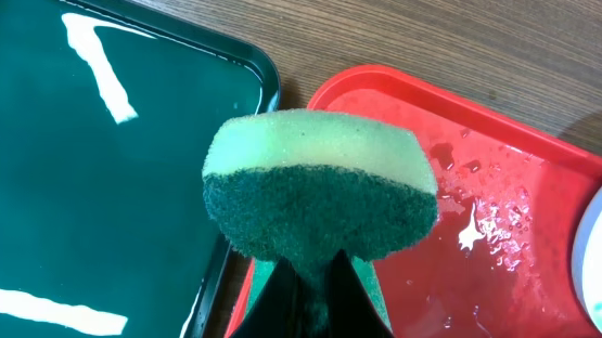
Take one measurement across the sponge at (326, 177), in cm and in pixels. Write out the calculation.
Real size ≈ 4.8 cm
Edge pixels: (241, 252), (388, 125)
Apparent size = √((388 − 241)² + (252 − 125)²) = 194 px
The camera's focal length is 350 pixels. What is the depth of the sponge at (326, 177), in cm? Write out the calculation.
Distance from the camera = focal length × real size / apparent size = 350 × 4.8 / 194 = 8.7 cm
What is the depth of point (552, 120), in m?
0.28
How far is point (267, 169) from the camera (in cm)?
7.8
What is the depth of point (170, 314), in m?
0.23
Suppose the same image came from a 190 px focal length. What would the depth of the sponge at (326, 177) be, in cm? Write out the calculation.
Distance from the camera = focal length × real size / apparent size = 190 × 4.8 / 194 = 4.7 cm
